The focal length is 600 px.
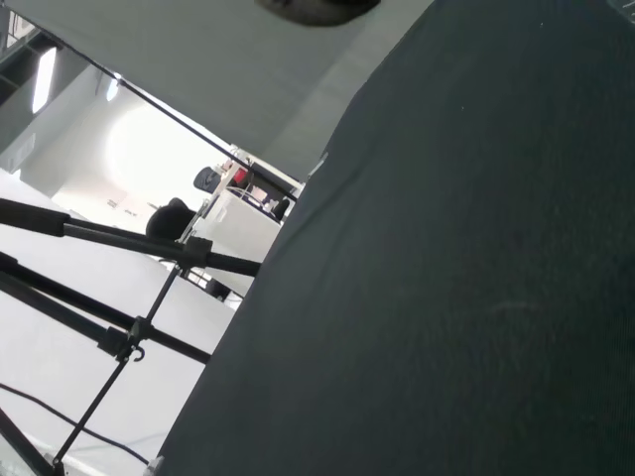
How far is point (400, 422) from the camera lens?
21.7 cm

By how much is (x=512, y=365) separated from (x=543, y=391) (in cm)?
1.8

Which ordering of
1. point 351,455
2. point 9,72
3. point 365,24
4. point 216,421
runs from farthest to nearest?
point 9,72, point 365,24, point 216,421, point 351,455

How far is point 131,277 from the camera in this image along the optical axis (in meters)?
2.160

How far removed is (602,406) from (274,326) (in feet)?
1.144

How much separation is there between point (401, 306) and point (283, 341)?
163 millimetres

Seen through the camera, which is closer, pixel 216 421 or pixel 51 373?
pixel 216 421

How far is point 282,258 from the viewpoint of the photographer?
2.031 feet

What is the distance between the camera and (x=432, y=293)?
10.13 inches

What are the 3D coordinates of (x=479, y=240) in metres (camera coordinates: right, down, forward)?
(0.065, 0.001, 0.247)

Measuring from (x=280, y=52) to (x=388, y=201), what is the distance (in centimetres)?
174.7

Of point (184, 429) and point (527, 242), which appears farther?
point (184, 429)

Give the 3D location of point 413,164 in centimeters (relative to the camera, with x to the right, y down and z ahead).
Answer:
(6.1, -5.0, 39.9)

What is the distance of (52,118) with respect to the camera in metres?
6.869

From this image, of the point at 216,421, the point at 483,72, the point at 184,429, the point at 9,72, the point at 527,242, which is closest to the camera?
the point at 527,242

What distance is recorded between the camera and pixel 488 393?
182 millimetres

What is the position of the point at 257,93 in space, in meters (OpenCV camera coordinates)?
(-0.226, -0.527, 2.196)

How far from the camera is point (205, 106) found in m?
2.298

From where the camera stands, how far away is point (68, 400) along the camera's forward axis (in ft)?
6.201

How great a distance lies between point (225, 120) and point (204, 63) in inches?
10.20

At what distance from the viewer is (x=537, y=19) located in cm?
35.2

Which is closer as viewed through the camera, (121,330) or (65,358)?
(121,330)

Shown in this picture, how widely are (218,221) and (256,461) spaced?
229.1cm
